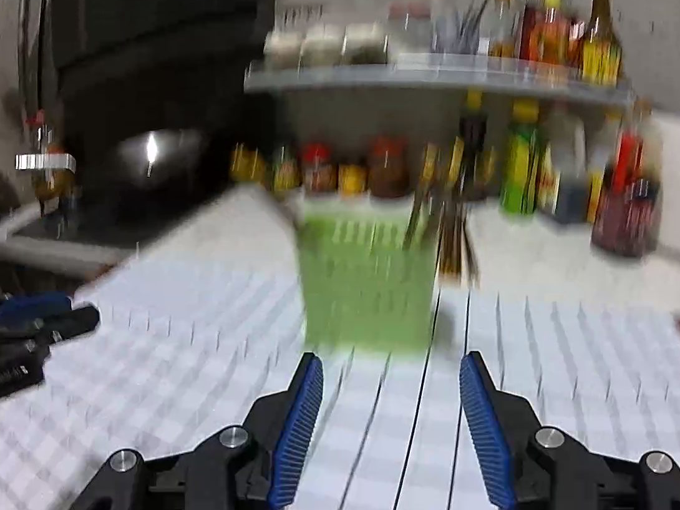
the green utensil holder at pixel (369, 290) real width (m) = 0.129
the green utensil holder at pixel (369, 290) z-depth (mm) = 369
